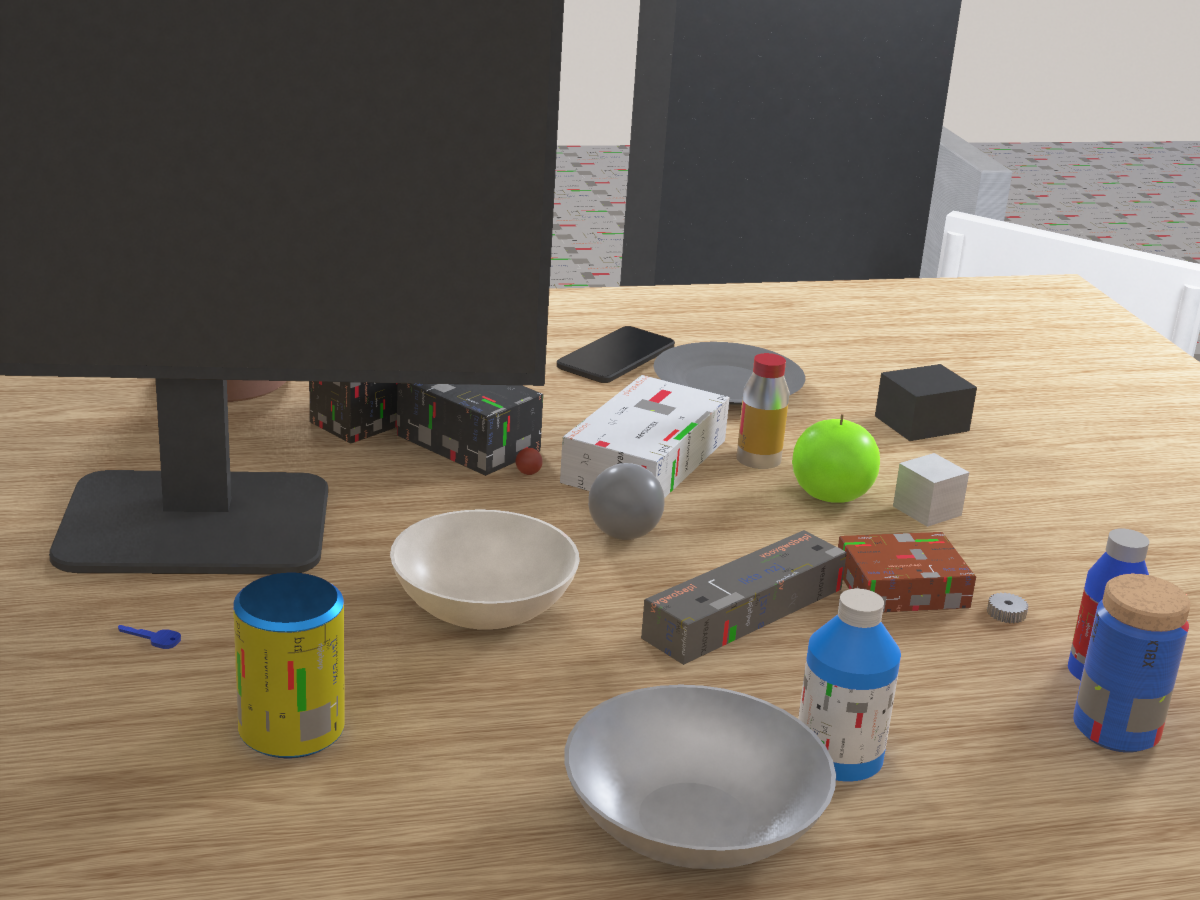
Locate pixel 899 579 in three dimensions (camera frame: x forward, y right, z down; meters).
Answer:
(1.377, 0.245, 0.106)

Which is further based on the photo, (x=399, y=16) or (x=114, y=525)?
(x=114, y=525)

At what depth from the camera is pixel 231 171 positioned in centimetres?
131.2

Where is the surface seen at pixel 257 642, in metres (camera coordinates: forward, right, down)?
(1.122, -0.228, 0.128)

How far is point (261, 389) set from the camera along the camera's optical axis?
1687 millimetres

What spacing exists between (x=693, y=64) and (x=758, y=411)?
1212 millimetres

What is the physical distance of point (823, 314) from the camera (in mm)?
2000

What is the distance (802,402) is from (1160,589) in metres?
0.606

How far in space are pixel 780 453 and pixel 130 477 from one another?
0.605 metres

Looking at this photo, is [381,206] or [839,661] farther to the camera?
[381,206]

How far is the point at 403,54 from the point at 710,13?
56.45 inches

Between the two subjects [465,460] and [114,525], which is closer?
[114,525]

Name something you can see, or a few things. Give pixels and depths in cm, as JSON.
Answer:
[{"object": "box", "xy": [471, 422], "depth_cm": 155.6}, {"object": "cube", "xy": [930, 489], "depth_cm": 151.7}]

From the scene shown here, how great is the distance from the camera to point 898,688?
1.289m

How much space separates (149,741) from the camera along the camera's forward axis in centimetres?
117.2

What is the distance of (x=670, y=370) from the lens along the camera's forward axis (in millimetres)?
1789

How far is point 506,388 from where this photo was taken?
1.599 m

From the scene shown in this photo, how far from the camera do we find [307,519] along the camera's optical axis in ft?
4.761
